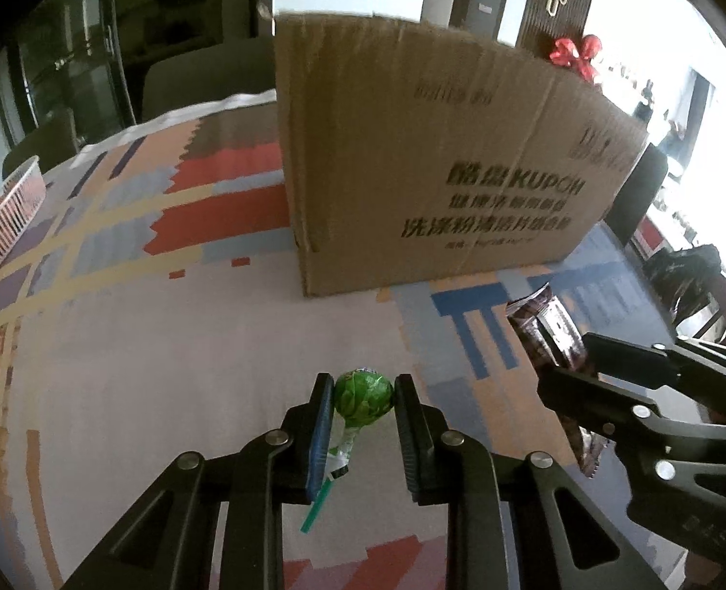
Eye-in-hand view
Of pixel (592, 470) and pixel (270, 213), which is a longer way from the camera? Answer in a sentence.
Given pixel (592, 470) and pixel (270, 213), the farther one from the lens is pixel (270, 213).

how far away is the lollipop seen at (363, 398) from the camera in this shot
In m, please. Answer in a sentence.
The estimated depth of the lollipop seen at (363, 398) from the camera is 0.105 m.

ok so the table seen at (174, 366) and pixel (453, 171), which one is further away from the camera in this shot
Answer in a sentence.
Of the two, the table seen at (174, 366) and pixel (453, 171), the farther is the table seen at (174, 366).

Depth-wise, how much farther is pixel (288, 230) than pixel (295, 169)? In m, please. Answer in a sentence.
The depth of pixel (288, 230) exceeds that of pixel (295, 169) by 0.110 m.

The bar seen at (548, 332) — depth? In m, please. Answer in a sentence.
In this image, the depth of the bar seen at (548, 332) is roughly 0.108 m.

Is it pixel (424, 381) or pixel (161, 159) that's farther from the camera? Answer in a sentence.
Between pixel (161, 159) and pixel (424, 381), the one that lies farther from the camera is pixel (161, 159).

